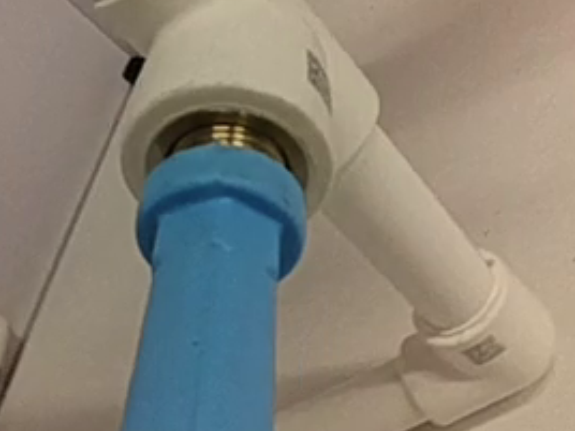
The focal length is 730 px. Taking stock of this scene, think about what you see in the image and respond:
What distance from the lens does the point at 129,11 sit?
13.1 centimetres

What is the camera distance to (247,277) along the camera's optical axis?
10.1cm

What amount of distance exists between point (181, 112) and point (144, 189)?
0.048ft

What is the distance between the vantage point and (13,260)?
56.1 cm

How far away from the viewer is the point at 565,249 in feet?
0.849

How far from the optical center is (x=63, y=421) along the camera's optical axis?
41.2 cm

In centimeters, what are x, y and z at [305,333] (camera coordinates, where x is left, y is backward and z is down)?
(-0.9, -32.7, 5.3)

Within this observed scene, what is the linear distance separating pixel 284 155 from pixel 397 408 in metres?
0.145

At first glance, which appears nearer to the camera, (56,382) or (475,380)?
(475,380)

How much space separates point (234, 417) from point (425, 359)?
15.6 cm

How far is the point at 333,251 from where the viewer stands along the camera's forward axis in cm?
34.7

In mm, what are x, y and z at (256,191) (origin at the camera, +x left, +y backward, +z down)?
(5, -108, -4)

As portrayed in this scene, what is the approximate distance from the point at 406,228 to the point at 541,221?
11.5 cm

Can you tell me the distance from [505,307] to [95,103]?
0.554 metres

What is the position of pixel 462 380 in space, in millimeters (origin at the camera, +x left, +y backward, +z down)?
(-56, -224, 52)

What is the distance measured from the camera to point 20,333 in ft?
1.718

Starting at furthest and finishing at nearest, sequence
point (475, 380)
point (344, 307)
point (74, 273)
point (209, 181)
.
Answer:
1. point (74, 273)
2. point (344, 307)
3. point (475, 380)
4. point (209, 181)

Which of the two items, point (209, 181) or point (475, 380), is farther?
point (475, 380)

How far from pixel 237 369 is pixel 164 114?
4.8cm

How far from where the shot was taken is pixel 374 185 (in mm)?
169

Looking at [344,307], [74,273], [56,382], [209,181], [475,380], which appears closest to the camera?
[209,181]

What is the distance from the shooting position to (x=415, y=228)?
0.183 metres
